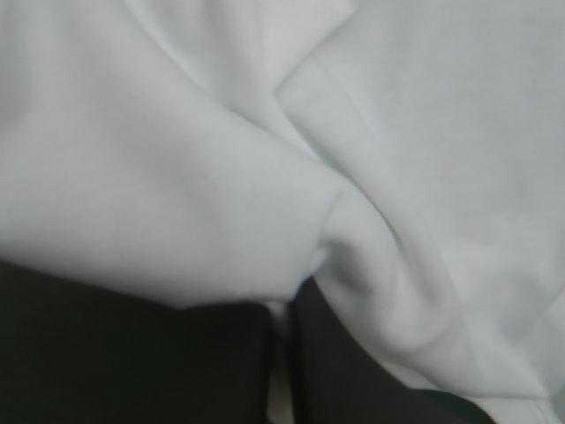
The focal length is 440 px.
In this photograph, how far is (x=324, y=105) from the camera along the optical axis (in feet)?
0.36

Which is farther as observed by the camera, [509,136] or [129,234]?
[509,136]

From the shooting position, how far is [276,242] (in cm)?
10.2

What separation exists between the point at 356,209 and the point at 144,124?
2.17 inches

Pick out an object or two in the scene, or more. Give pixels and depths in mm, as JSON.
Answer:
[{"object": "creased white T-shirt", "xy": [159, 177], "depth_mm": 96}]

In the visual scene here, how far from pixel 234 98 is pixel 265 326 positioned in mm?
51

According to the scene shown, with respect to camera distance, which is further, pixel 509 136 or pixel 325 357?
pixel 509 136

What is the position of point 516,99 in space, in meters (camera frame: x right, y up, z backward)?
(0.071, 0.027, -0.132)

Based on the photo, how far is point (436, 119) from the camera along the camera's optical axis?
12.7cm

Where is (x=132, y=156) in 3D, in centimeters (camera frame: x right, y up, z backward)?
(-3.1, 0.7, -9.4)

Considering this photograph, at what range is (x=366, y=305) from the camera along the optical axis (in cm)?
12.0

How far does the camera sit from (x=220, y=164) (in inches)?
3.82

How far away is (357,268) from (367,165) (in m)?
0.03

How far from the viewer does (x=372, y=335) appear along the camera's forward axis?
0.13 metres

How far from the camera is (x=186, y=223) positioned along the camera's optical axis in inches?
3.84

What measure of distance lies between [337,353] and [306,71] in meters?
0.07

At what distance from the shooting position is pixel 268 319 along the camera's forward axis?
9.3 cm
